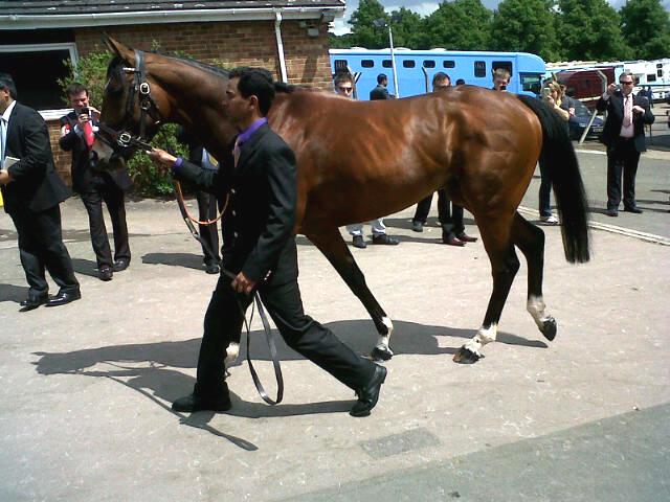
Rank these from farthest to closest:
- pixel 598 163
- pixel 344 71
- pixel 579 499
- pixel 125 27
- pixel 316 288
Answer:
pixel 598 163
pixel 125 27
pixel 344 71
pixel 316 288
pixel 579 499

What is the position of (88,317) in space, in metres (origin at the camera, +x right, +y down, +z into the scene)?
(-2.20, 0.59, 5.93)

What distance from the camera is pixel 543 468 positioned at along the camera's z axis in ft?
10.8

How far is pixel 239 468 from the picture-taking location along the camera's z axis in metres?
3.41

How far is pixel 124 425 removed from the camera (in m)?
3.92

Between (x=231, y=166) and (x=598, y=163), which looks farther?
(x=598, y=163)

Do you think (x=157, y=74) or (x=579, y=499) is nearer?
(x=579, y=499)

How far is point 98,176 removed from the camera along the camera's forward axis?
7301 millimetres

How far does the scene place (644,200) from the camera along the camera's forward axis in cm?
1085

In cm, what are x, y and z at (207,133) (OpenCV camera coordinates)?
(-81, -75, 424)

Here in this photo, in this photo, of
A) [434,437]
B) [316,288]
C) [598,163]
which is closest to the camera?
[434,437]

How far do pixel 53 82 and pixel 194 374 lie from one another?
10.7m

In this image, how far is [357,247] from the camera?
825 cm

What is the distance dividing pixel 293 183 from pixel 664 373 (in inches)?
109

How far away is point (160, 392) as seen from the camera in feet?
14.2

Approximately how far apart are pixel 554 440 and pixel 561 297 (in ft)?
8.48

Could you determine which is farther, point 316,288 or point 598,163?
point 598,163

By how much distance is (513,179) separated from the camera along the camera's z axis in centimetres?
470

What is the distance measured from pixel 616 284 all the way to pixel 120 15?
10.2 m

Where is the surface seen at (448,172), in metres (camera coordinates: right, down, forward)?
(0.80, -0.55, 4.66)

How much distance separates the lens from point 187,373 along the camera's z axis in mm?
4641

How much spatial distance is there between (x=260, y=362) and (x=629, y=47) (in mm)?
62584

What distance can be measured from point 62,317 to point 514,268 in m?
3.95
